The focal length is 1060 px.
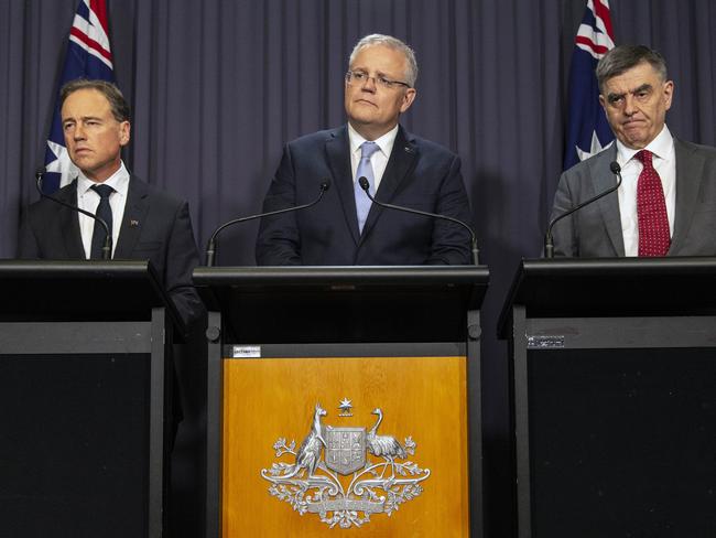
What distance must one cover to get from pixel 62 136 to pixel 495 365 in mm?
1869

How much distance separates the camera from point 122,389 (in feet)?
7.82

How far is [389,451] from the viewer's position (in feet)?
7.57

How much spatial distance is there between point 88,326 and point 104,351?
7 centimetres

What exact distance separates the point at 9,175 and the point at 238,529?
7.50 ft

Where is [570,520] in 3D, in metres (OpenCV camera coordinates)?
(0.46, 0.54, 2.29)

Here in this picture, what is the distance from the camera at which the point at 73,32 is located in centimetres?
413

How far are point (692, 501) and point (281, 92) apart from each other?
2.49 m

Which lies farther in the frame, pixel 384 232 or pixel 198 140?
pixel 198 140

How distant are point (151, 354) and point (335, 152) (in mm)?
1220

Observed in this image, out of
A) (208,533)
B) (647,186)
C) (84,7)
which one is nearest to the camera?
(208,533)

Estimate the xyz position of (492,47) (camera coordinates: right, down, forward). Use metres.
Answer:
(0.54, -0.88, 4.22)

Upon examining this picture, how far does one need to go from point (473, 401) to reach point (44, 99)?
2529mm

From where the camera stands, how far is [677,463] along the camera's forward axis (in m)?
2.29

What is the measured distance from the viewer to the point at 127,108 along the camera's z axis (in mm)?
3557

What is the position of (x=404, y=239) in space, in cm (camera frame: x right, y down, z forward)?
(14, -9, 321)

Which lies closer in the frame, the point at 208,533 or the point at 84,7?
the point at 208,533

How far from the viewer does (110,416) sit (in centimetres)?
238

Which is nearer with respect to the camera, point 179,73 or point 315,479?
point 315,479

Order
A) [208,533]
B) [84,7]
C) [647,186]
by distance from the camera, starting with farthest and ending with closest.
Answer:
[84,7]
[647,186]
[208,533]

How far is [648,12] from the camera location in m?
4.28

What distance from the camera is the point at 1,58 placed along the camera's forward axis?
4180 mm

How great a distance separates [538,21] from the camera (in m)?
4.26
